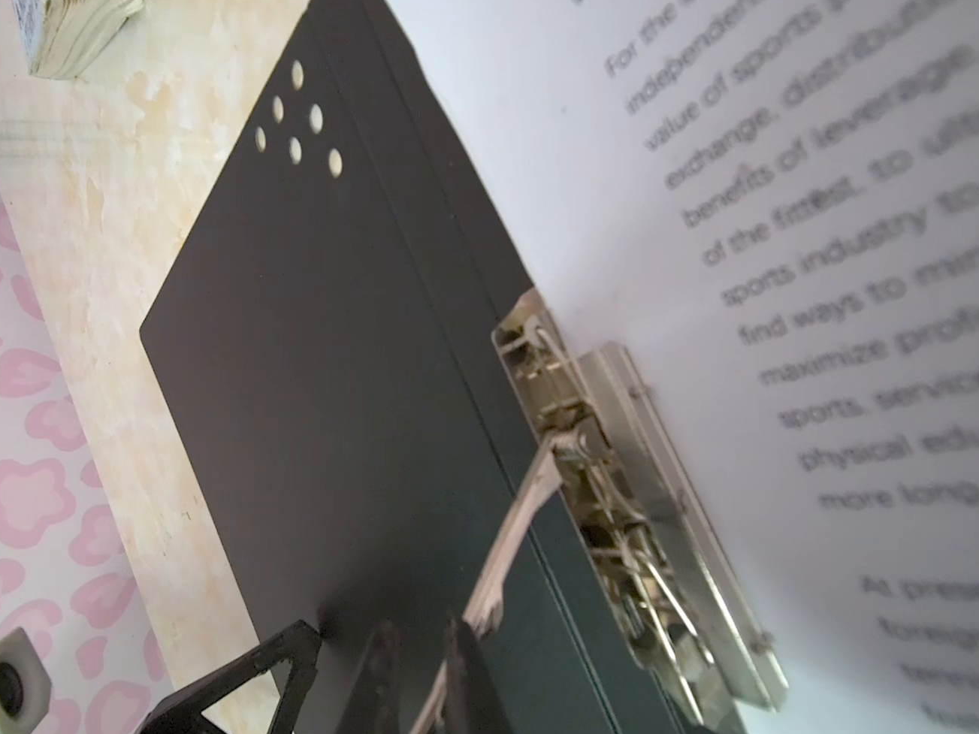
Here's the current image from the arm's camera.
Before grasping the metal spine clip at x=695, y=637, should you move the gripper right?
Yep.
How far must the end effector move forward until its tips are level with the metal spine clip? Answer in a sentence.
The forward distance from the fingertips along the gripper's axis to the metal spine clip is 0.008 m.
